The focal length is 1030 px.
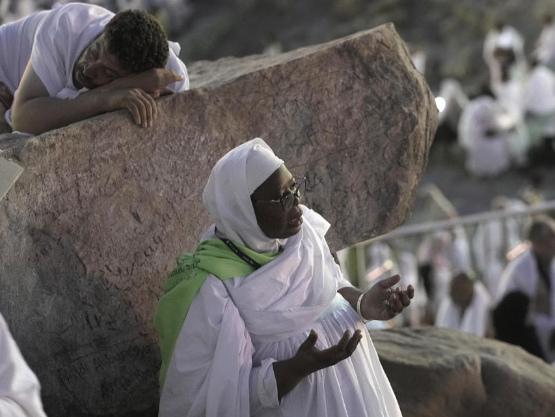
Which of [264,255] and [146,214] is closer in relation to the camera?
[264,255]

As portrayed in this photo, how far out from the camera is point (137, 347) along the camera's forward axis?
4147 millimetres

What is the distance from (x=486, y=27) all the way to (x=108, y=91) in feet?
67.7

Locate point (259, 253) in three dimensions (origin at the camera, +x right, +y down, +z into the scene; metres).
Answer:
(-0.06, 0.15, 3.34)

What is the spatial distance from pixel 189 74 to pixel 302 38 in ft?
70.6

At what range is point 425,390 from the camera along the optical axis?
470 cm

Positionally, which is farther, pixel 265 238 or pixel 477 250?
pixel 477 250

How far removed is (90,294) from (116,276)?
12 centimetres

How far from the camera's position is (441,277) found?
429 inches

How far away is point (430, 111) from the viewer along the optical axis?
4.97 m

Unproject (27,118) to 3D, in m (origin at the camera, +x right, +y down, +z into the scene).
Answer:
(-0.98, -0.35, 4.08)

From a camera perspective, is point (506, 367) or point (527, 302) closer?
point (506, 367)

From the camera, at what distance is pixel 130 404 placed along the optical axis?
416 centimetres

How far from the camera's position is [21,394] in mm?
2483

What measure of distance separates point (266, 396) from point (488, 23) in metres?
21.3

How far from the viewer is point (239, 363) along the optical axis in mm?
3146

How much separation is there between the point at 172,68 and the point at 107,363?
1236 mm

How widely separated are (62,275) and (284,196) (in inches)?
45.2

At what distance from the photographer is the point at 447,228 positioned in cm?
1096

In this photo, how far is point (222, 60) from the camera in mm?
5679

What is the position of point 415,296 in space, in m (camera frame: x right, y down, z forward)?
(1.42, 0.91, 10.64)

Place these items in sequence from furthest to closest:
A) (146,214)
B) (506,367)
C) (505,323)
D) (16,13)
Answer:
(16,13), (505,323), (506,367), (146,214)

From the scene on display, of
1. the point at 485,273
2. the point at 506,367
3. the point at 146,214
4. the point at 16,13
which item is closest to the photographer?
the point at 146,214
